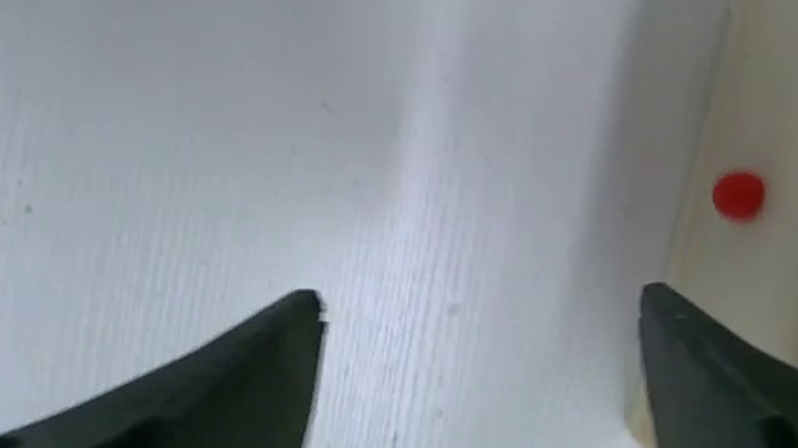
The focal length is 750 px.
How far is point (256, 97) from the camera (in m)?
0.258
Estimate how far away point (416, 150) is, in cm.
27.8
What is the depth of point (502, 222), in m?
0.293
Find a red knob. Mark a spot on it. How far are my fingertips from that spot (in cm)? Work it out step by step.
Where the fingertips would meet: pixel (480, 304), depth ≈ 14.9 cm
Red knob: pixel (740, 191), depth ≈ 27.0 cm
Ahead = object depth - fingertip depth = 27.0 - 14.9 = 12.1 cm
Right of the fingertips ≈ 9.0 cm
Down from the fingertips ≈ -2.5 cm
Total distance = sqrt(ahead^2 + right^2 + down^2) = sqrt(12.1^2 + 9.0^2 + (-2.5)^2) = 15.3 cm
